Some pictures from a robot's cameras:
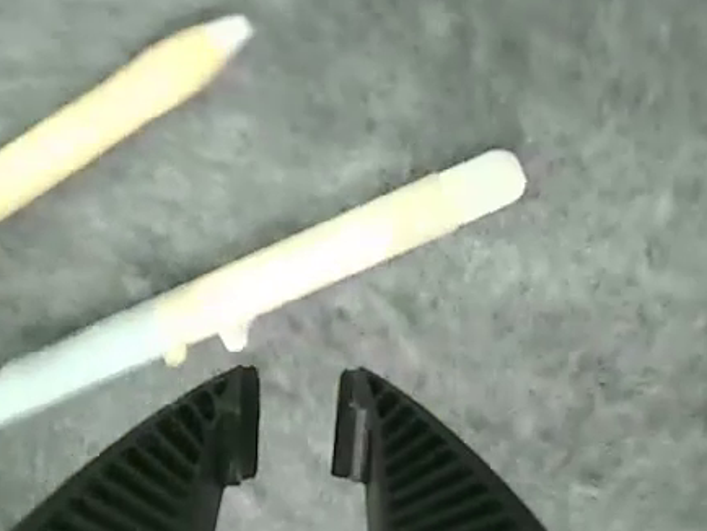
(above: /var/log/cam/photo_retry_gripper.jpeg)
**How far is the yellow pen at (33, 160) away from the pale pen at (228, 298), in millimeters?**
46 mm.

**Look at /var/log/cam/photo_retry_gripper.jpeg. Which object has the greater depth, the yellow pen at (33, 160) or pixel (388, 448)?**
The yellow pen at (33, 160).

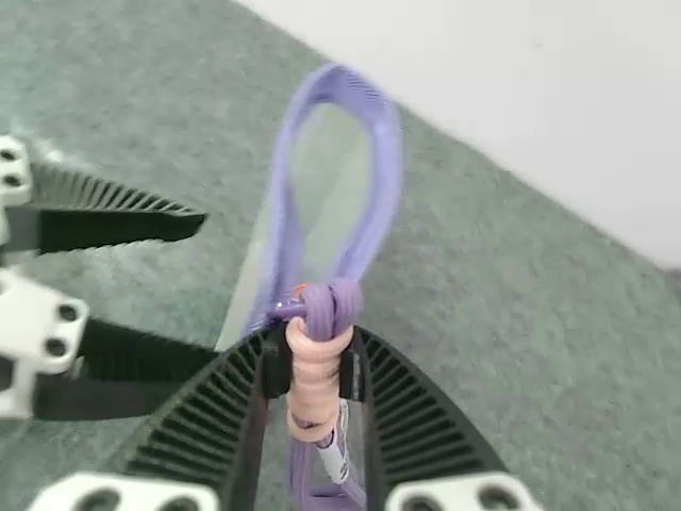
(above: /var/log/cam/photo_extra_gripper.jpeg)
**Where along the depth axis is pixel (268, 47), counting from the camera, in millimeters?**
485 mm.

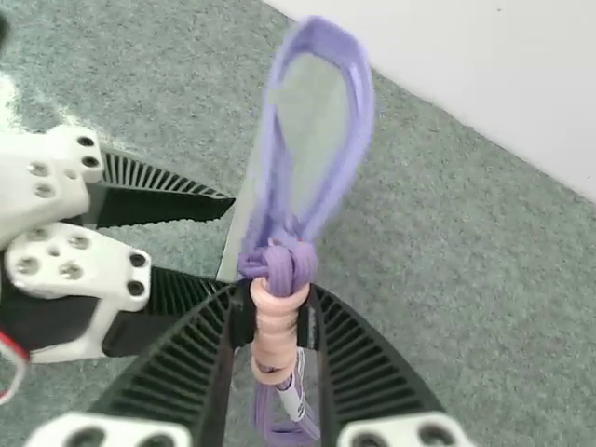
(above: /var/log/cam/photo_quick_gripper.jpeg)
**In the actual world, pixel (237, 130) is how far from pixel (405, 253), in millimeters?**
203 mm.

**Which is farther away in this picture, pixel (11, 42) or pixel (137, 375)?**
Pixel (11, 42).

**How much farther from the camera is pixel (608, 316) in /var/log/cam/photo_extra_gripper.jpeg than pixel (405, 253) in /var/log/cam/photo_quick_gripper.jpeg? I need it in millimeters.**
83 mm.

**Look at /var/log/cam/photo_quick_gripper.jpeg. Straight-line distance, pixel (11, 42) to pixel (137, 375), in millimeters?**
408 mm.

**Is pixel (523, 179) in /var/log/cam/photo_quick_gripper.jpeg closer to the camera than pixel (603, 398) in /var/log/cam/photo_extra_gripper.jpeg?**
No.

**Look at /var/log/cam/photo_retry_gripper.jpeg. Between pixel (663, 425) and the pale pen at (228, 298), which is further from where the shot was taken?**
Pixel (663, 425).

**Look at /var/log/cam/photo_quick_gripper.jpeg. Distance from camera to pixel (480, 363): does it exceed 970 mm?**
No.

